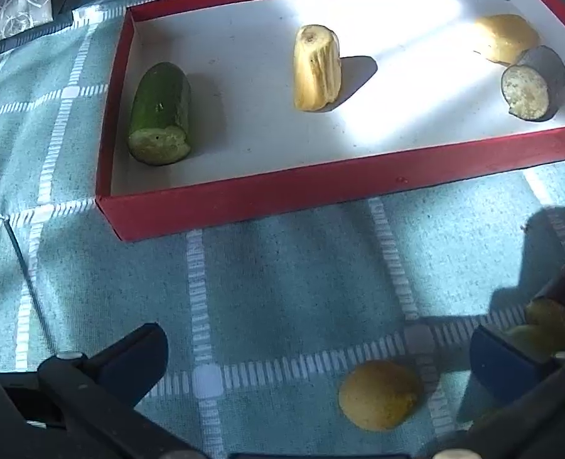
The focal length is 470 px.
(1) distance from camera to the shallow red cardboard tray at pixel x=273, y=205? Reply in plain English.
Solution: Relative to the camera, the shallow red cardboard tray at pixel x=273, y=205 sits at a depth of 8.6 inches.
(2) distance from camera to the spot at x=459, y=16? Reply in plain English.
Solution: Relative to the camera, the spot at x=459, y=16 sits at a depth of 12.1 inches.
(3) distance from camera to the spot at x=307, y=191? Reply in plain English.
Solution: Relative to the camera, the spot at x=307, y=191 sits at a depth of 8.3 inches.
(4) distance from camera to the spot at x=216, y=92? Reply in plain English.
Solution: Relative to the camera, the spot at x=216, y=92 sits at a depth of 10.9 inches.
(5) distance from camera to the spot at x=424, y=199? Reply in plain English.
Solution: Relative to the camera, the spot at x=424, y=199 sits at a depth of 8.8 inches.
